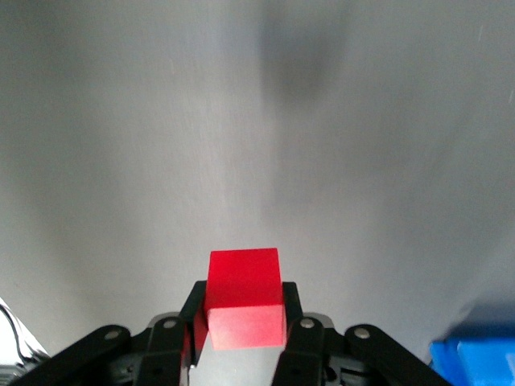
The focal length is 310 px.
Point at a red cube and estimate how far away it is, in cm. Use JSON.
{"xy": [244, 305], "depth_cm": 12.9}
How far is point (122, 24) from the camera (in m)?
0.19
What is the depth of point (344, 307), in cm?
37.7
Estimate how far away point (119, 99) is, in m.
0.22
